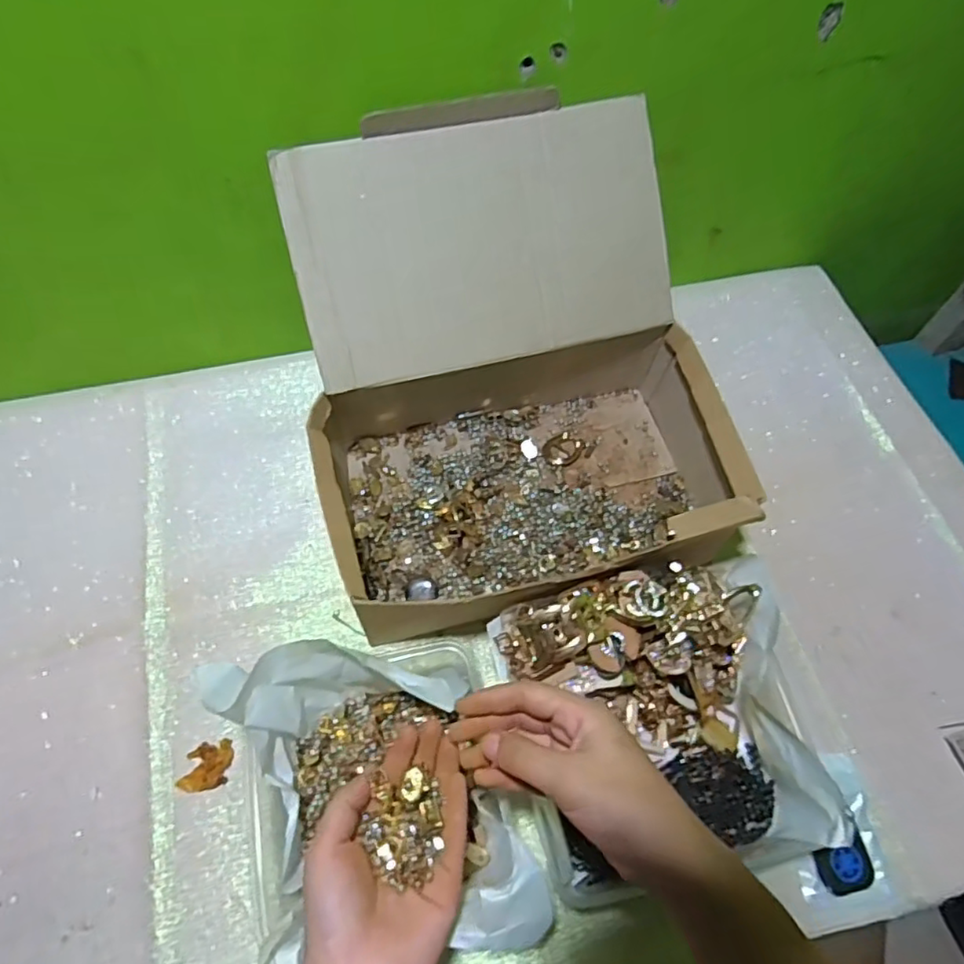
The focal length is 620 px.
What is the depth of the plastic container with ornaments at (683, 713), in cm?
45.1
